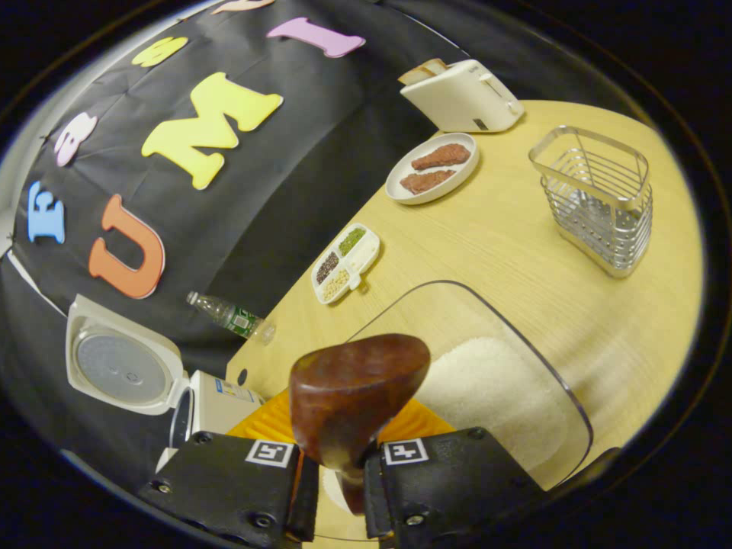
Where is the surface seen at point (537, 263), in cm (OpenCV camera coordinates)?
(17.2, -1.3, 20.1)

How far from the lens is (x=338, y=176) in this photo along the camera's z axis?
604 mm

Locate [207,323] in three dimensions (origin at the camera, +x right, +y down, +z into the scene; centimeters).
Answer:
(-49.2, 17.6, 64.6)

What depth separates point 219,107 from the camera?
41.9cm

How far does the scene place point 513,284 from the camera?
8.40 inches

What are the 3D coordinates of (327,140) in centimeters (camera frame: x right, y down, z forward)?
(-8.9, -39.7, 55.2)

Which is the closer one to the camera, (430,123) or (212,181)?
(212,181)

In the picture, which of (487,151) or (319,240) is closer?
(487,151)

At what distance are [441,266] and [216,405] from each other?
0.35 metres

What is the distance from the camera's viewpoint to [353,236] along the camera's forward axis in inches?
19.49

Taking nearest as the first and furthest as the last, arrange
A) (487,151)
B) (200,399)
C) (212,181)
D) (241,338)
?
1. (200,399)
2. (487,151)
3. (212,181)
4. (241,338)

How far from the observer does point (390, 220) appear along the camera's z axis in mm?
454

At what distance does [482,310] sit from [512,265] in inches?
2.47

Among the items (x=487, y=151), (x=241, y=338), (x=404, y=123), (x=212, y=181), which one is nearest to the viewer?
(x=487, y=151)

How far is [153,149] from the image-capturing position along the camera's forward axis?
396 millimetres

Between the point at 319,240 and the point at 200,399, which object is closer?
the point at 200,399

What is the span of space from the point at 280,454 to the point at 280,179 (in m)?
0.64

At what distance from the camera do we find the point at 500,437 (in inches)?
5.03

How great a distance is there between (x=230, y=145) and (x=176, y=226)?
290 mm

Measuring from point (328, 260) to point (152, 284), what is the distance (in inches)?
21.93

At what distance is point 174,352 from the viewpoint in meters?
0.26

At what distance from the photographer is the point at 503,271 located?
0.23 m

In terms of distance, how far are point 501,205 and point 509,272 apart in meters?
0.11
